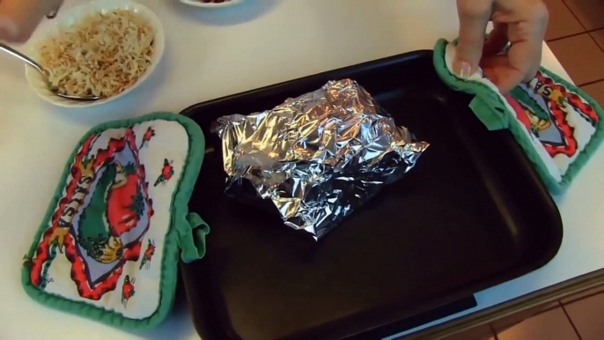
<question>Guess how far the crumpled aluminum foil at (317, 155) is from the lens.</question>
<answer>It's roughly 30.1 inches from the lens.</answer>
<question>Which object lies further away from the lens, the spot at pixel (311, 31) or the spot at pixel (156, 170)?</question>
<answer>I think the spot at pixel (311, 31).</answer>
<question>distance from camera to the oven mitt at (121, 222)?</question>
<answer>30.2 inches or so.</answer>
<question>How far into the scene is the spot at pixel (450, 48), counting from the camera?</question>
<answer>The depth is 32.1 inches.</answer>
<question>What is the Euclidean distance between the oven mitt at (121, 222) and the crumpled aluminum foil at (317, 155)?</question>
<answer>Around 7.7 inches.</answer>
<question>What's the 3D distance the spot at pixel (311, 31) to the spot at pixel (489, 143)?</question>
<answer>approx 9.8 inches</answer>
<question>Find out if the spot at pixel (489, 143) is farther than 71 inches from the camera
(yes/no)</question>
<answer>No.</answer>
